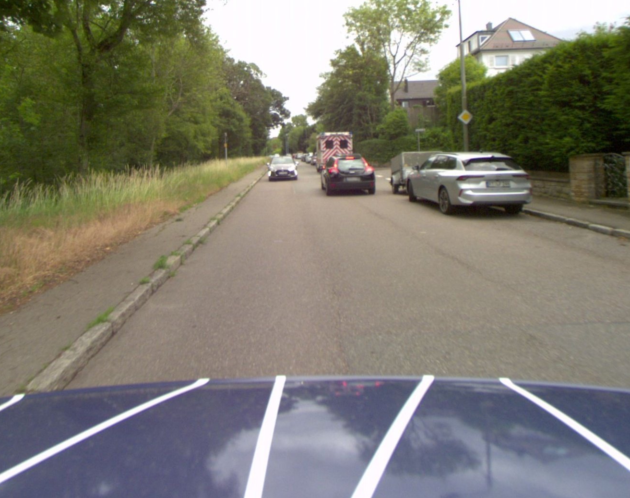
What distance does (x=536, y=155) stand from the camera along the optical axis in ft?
40.0

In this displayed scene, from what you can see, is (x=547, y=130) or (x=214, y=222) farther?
(x=547, y=130)

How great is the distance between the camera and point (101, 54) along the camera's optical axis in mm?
13211

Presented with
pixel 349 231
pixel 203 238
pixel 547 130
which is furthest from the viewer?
pixel 547 130

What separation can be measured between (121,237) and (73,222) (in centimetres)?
191

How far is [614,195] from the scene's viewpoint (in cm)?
1032

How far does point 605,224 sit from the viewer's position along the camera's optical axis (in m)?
9.07

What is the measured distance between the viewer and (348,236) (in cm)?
888

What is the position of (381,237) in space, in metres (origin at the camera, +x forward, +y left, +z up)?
(8.73, -1.27, 0.26)

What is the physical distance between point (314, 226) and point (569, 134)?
21.8 feet

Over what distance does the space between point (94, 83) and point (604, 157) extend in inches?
594

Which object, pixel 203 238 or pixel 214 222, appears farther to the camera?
pixel 214 222

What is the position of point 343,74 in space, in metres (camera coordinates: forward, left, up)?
(41.52, -2.96, 17.29)

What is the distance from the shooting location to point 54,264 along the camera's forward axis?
6.00 meters

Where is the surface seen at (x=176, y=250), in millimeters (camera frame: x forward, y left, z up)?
(7526, 2393, -18)

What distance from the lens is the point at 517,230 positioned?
9410 millimetres

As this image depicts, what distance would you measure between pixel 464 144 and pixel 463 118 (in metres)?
1.25

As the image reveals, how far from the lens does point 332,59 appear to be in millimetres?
42105

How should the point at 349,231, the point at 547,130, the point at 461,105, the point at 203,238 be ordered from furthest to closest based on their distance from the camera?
1. the point at 461,105
2. the point at 547,130
3. the point at 349,231
4. the point at 203,238

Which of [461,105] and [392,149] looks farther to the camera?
[392,149]

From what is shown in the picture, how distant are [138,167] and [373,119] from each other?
22.8 m

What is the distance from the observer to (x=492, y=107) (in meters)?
14.2

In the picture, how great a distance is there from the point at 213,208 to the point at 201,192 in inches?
113
